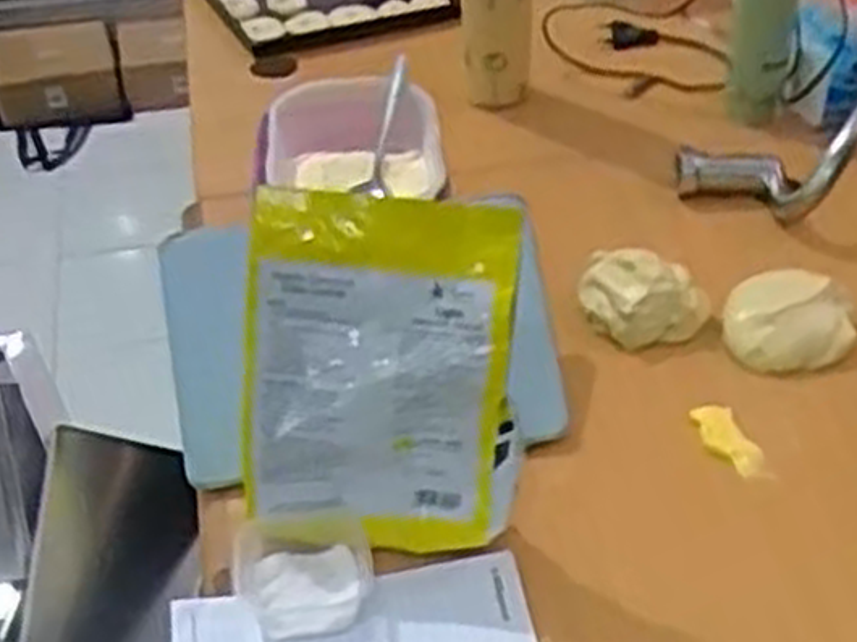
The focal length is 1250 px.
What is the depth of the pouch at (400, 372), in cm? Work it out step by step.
Opposite edges: (381, 197), (384, 551)
Physical size ≈ 21.1 cm
Apparent size = sqrt((384 - 381)^2 + (551 - 197)^2) = 354 px
Distance from the camera = focal length * physical size / apparent size = 1250 * 21.1 / 354 = 74.5 cm
